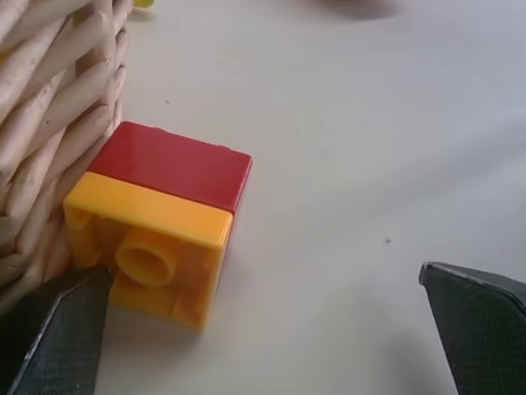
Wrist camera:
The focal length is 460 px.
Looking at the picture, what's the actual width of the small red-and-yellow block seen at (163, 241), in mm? ~33 mm
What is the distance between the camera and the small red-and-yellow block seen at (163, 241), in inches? ~3.6 in
